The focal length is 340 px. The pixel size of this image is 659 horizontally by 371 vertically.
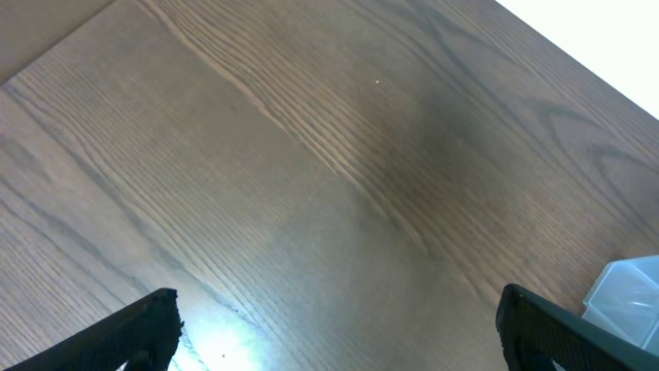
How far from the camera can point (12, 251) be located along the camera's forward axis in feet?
1.160

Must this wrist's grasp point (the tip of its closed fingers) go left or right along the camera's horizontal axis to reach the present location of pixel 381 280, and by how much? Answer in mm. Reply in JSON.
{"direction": "right", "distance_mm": 57}

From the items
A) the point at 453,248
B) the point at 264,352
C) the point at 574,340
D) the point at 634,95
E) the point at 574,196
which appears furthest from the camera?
the point at 634,95

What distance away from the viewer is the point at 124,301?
350mm

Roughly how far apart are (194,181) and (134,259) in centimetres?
10.4

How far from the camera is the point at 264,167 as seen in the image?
394mm

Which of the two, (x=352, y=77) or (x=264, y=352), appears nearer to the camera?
(x=264, y=352)

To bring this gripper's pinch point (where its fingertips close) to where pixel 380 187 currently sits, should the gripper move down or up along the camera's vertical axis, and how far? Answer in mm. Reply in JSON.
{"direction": "up", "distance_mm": 33}

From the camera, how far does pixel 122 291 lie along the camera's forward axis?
1.154 ft

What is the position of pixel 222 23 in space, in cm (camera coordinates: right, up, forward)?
(-14.3, 21.4, 43.6)

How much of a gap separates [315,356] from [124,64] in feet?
1.356

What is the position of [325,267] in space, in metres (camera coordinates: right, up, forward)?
(-0.006, -0.090, 0.372)

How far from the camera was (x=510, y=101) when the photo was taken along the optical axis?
0.439 m

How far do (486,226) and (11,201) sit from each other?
1.769 ft

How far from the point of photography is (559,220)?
40.4 cm

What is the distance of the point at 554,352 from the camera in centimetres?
7.4

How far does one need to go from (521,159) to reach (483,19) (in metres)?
0.209

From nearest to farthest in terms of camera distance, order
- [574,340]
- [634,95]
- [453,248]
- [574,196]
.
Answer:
[574,340], [453,248], [574,196], [634,95]

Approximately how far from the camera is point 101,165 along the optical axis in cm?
38.1

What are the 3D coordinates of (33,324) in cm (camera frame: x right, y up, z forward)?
(-30.6, -14.1, 33.9)

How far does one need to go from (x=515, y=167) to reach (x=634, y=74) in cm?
19.4

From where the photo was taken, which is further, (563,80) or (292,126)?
(563,80)

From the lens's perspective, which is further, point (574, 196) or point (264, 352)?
point (574, 196)

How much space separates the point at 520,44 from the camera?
460mm

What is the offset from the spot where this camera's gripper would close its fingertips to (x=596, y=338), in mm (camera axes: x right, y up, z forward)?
(52, 4, -32)

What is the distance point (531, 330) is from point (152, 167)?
401 millimetres

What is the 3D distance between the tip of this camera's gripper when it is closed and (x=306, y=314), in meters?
0.285
